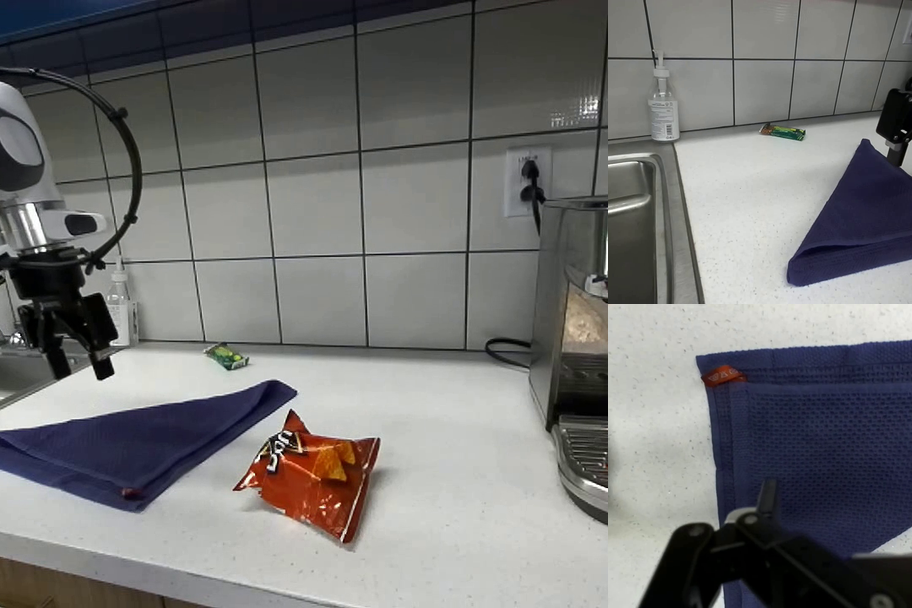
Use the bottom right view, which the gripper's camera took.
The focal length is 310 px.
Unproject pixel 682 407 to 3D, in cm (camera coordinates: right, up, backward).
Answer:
(-7.1, 4.5, -29.9)

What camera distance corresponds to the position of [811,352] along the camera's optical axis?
0.25 meters

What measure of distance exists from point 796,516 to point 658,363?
0.631 feet

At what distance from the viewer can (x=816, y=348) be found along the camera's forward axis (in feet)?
0.80

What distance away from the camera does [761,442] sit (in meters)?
0.29

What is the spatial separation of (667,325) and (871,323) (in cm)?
16.8

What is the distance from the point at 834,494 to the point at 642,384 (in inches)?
8.05

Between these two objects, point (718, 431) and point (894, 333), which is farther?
point (718, 431)

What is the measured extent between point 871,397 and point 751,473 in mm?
132

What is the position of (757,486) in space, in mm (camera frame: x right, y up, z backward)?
(-2, -30, -308)

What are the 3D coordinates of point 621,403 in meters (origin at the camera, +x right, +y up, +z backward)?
(-0.129, 0.049, -0.313)

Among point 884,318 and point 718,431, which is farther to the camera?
point 718,431

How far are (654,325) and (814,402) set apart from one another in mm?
149

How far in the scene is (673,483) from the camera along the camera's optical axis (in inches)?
13.21

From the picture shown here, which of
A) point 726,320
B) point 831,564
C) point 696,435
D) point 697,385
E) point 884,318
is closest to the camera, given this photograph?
point 831,564

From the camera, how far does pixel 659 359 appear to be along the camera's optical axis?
285 mm

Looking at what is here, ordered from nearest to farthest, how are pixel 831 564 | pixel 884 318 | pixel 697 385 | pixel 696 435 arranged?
pixel 831 564, pixel 884 318, pixel 697 385, pixel 696 435

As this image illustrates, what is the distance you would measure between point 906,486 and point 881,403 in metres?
0.08

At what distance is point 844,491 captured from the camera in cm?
28.7

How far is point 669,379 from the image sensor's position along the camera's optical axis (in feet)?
0.95

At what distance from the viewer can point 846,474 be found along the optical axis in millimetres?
280

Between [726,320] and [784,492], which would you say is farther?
[784,492]

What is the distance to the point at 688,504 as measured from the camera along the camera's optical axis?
0.34 metres
